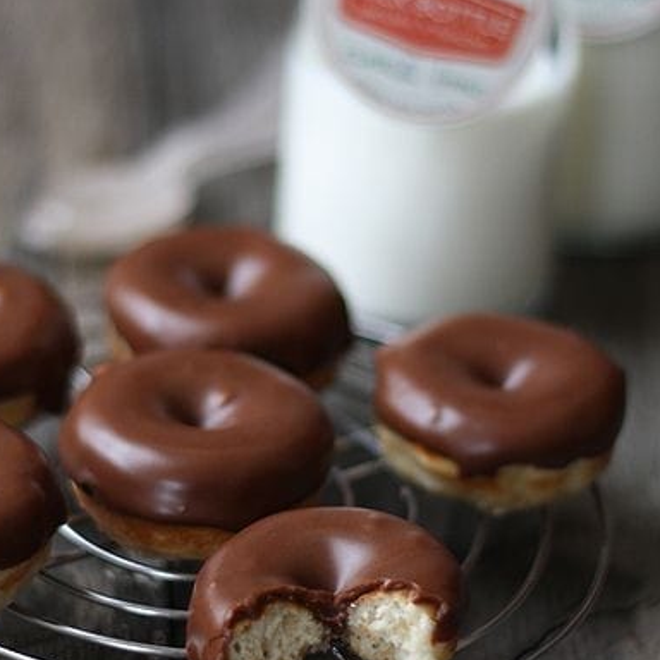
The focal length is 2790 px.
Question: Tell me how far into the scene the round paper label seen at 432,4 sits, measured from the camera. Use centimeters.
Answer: 65.4 centimeters

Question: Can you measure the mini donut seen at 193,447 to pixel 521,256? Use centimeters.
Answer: 15.9 centimeters

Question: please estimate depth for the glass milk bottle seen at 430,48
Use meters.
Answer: 0.655 meters

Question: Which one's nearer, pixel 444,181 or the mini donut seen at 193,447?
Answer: The mini donut seen at 193,447

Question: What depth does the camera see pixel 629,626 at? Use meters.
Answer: 0.592 meters

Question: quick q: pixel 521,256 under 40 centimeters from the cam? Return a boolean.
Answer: False

